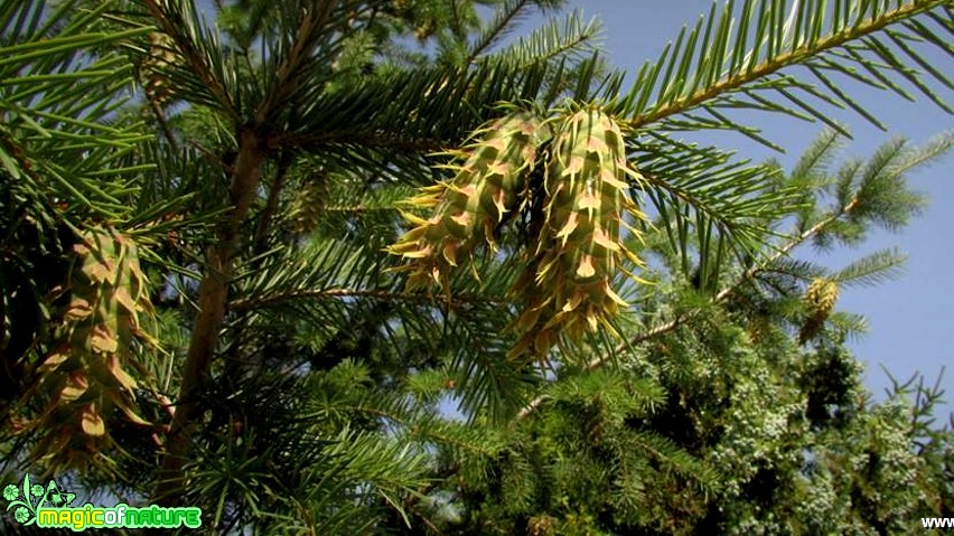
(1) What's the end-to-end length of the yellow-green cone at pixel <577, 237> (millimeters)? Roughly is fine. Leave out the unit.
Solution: 65
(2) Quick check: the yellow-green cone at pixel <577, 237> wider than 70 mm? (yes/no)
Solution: no
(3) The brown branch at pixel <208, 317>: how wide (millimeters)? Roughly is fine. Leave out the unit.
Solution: 10
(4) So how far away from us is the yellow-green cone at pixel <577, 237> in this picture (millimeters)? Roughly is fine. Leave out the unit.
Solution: 195
